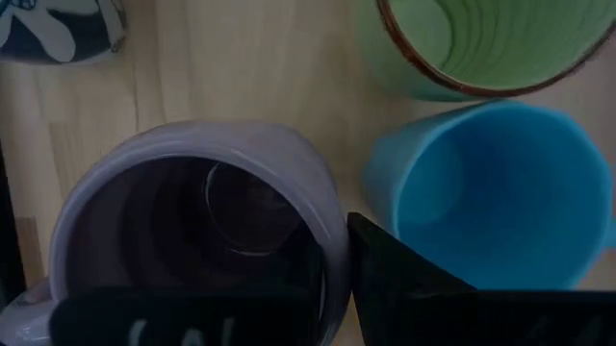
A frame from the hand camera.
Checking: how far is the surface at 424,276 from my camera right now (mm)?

Along the camera's viewing axis, the surface at 424,276 is 63 millimetres out.

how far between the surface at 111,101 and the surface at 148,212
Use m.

The vector from the surface at 111,101 to the surface at 148,212 has a length of 0.163 metres.

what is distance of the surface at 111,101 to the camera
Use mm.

The distance between the lens and the surface at 111,101 is 234 millimetres.

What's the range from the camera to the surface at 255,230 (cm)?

The camera sees the surface at 255,230 at a depth of 15.0 centimetres.

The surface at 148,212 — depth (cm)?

The camera sees the surface at 148,212 at a depth of 11.7 centimetres.

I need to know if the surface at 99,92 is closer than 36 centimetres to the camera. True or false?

true

